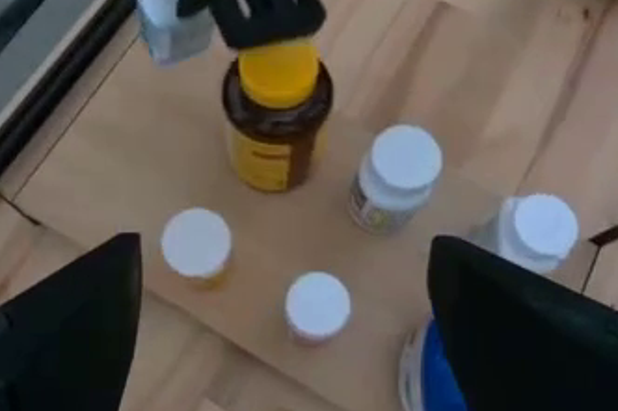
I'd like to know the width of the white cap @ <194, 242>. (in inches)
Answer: 1.7 inches
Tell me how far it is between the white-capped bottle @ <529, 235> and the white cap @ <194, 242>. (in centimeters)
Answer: 20.6 centimeters
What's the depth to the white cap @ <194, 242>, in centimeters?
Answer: 38.6 centimeters
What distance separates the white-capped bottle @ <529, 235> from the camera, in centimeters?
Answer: 36.4 centimeters
